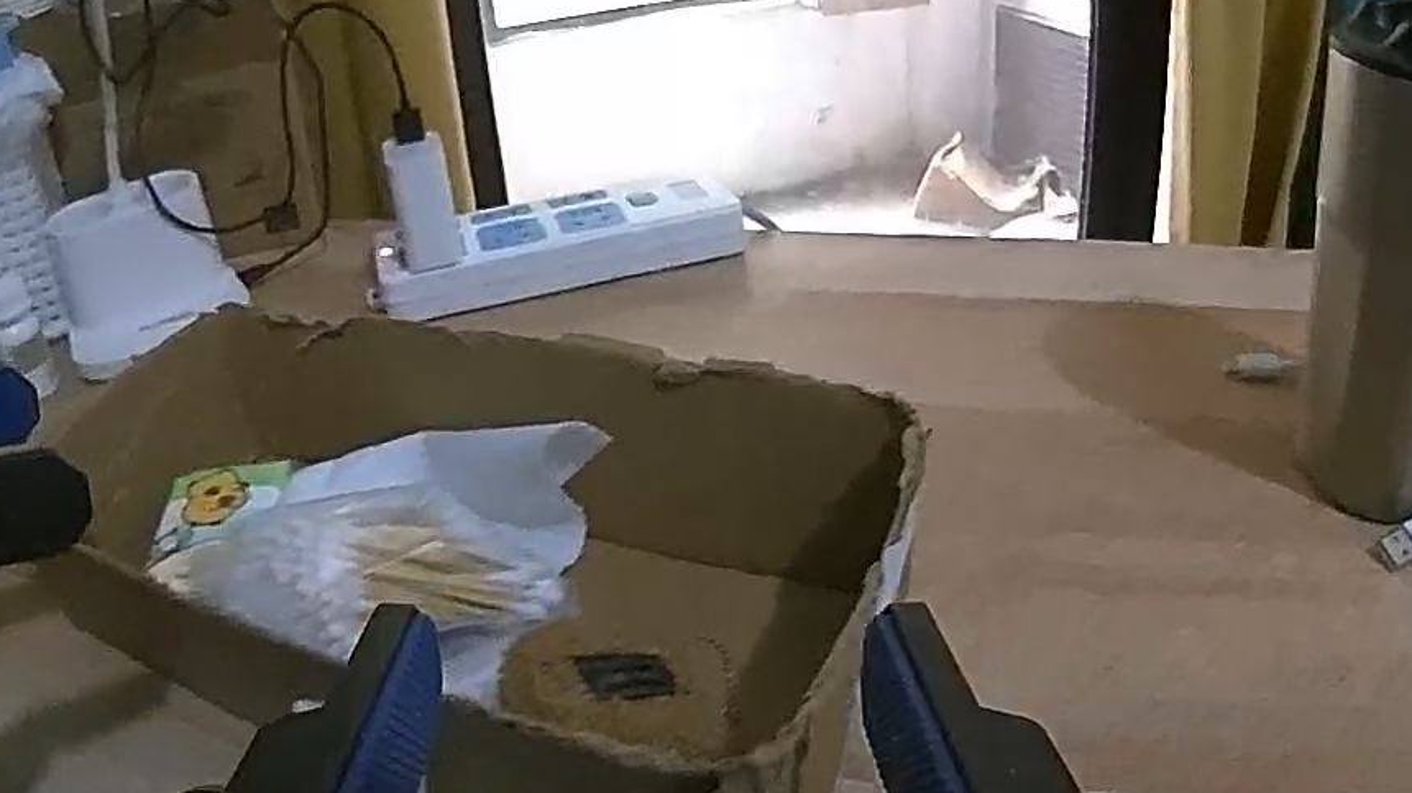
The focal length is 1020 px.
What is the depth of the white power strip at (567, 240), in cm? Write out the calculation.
Physical size ≈ 18.8 cm
Opposite edges: (376, 281), (739, 205)
Apparent size = sqrt((739 - 376)^2 + (281 - 205)^2) = 371 px
Depth = focal length * physical size / apparent size = 1020 * 18.8 / 371 = 51.7 cm
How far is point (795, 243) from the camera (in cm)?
53.6
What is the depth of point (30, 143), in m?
0.481
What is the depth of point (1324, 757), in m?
0.208
